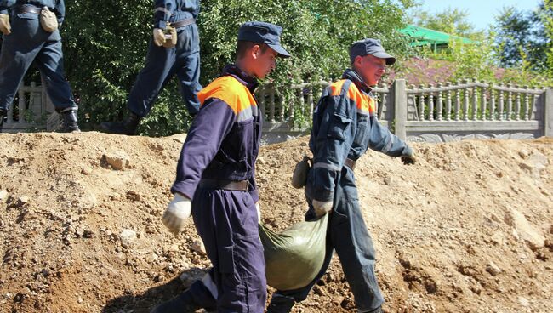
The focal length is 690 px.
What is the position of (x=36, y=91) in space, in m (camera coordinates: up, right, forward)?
(0.93, -3.45, 9.89)

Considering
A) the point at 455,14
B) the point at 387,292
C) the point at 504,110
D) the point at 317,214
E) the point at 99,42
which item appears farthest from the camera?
the point at 455,14

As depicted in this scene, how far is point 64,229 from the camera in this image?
4.95 metres

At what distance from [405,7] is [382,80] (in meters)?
1.59

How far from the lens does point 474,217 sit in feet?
20.9

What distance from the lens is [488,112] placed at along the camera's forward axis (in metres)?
12.6

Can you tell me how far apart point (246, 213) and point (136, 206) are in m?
2.05

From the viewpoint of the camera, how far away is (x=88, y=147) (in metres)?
5.74

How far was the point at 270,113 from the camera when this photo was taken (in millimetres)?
10414

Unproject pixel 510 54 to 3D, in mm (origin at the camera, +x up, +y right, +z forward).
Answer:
(3161, 7261, 21406)

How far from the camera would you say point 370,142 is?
15.4 feet

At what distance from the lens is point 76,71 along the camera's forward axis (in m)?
9.43

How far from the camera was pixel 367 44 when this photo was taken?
4.51 meters

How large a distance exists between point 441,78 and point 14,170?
10921 millimetres

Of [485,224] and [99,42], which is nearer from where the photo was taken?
[485,224]

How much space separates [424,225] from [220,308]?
3034 mm

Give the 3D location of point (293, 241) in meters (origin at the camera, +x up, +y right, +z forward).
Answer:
(-0.51, 0.10, 4.11)

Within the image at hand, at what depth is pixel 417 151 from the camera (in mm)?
7207

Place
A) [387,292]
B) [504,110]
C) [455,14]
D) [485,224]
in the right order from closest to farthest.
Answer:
[387,292] < [485,224] < [504,110] < [455,14]

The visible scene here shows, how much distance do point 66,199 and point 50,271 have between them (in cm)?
73

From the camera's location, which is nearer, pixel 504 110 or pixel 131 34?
pixel 131 34

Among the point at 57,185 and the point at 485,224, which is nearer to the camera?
the point at 57,185

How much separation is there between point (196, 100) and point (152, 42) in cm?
68
